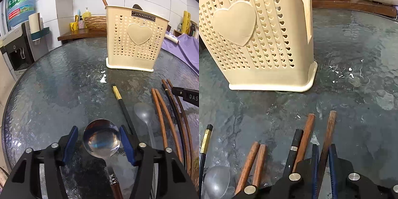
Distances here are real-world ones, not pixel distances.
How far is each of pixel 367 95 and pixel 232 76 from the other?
0.18 meters

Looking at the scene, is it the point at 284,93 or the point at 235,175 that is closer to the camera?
the point at 235,175

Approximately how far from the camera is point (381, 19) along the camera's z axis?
0.33m

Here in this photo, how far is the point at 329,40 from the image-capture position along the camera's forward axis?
0.26 m

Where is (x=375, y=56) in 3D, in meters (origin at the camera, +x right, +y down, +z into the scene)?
(0.124, -0.075, 0.211)

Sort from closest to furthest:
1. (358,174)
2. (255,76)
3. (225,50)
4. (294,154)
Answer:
1. (358,174)
2. (294,154)
3. (225,50)
4. (255,76)

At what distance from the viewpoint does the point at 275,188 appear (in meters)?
0.07

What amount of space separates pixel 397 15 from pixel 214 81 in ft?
2.24

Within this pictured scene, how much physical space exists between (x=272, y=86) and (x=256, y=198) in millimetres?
146

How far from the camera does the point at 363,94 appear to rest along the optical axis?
16.3 centimetres

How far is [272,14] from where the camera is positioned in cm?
11.1

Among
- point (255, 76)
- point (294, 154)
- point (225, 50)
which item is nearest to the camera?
point (294, 154)

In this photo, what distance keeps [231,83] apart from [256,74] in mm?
57

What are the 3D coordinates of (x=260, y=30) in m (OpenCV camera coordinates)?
(-0.039, -0.066, 0.127)

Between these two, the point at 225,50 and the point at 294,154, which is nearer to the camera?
the point at 294,154

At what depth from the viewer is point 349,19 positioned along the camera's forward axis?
0.34m

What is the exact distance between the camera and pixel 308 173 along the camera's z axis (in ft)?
0.27

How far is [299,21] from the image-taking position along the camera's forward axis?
11.8cm

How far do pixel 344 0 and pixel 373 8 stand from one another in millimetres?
129

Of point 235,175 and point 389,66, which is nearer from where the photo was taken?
point 235,175

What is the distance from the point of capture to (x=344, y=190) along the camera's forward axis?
6.4 centimetres

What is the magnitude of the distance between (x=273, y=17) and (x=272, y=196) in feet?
0.43

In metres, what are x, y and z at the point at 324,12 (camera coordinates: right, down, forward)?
(0.073, -0.284, 0.409)
